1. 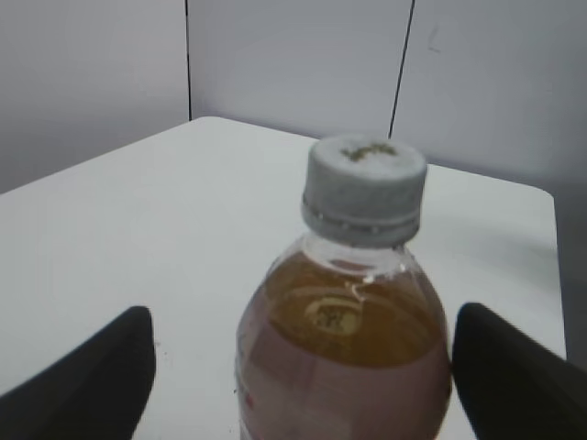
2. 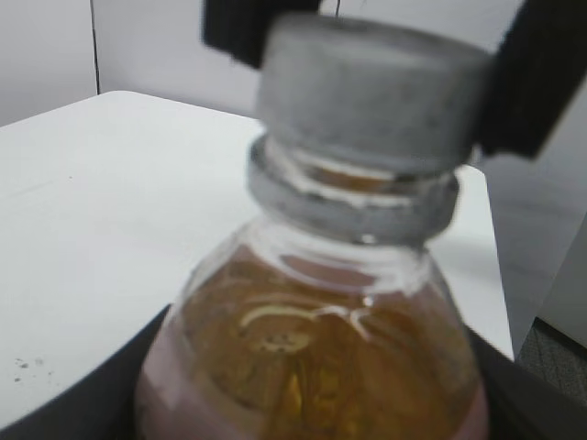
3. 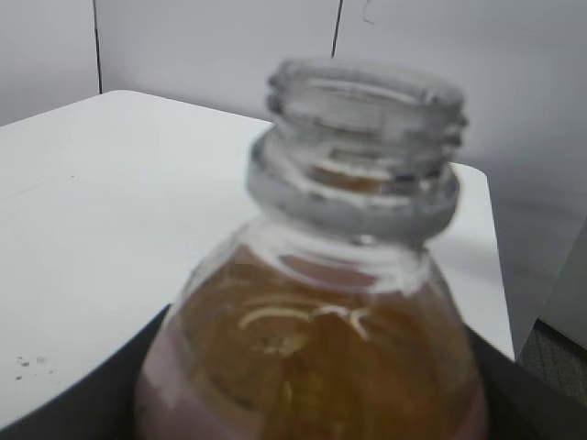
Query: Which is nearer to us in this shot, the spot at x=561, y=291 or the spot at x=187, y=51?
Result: The spot at x=187, y=51
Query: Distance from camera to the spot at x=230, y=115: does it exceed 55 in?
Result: Nope
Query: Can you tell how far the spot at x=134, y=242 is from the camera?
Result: ~13.2 in
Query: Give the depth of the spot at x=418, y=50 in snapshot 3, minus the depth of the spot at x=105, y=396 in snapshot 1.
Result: 17.1 in
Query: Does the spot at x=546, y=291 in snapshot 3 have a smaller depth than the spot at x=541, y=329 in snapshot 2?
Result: Yep
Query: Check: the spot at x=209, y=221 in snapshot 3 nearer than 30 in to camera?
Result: Yep
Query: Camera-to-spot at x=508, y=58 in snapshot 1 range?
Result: ~20.9 in
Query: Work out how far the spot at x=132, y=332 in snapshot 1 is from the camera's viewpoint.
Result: ~3.7 in
